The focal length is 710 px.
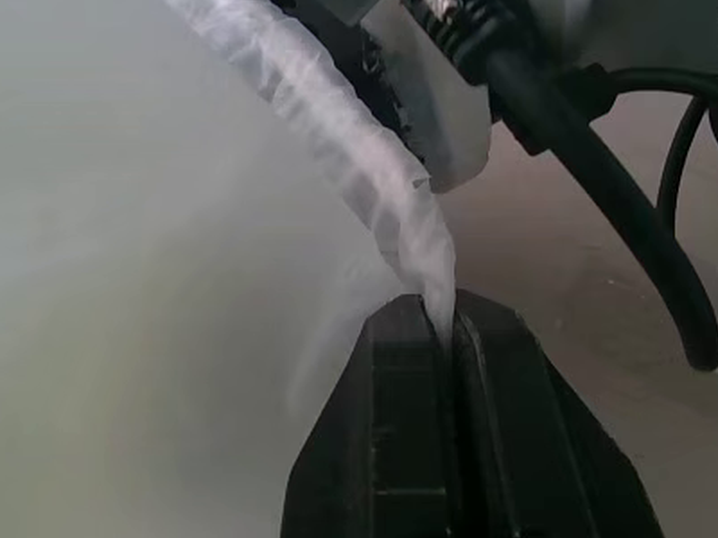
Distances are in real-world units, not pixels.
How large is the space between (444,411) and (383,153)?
4.4cm

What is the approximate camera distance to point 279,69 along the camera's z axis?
0.353 feet

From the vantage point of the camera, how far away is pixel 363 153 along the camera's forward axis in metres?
0.100

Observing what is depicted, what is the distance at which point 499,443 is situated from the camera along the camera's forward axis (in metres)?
0.063

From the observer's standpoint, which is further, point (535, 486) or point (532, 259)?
point (532, 259)

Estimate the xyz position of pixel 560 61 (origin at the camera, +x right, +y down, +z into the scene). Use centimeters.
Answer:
(5.0, -5.1, 17.4)

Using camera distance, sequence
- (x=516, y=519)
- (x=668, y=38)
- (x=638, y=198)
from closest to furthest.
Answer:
(x=516, y=519) → (x=638, y=198) → (x=668, y=38)

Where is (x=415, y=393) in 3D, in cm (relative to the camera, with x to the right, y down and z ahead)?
(0.5, 1.2, 6.8)

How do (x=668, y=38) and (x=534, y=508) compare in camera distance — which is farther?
(x=668, y=38)

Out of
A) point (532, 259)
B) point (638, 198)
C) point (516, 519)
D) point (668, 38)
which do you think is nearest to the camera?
point (516, 519)

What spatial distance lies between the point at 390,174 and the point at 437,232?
0.011 meters

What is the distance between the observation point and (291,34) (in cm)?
10.9

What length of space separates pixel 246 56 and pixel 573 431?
0.076m

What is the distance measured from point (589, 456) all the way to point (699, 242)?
0.859ft

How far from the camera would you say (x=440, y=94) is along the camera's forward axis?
0.140m

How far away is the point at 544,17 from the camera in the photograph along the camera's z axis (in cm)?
16.5

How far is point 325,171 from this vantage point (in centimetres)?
10.6

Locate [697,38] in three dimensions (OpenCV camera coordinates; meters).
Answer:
(0.086, -0.058, 0.178)

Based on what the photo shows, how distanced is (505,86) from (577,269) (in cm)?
17.5

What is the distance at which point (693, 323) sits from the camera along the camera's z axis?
10.9cm

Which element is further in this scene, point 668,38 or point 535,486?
point 668,38

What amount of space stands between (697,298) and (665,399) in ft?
0.479

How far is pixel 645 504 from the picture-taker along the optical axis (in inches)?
2.37
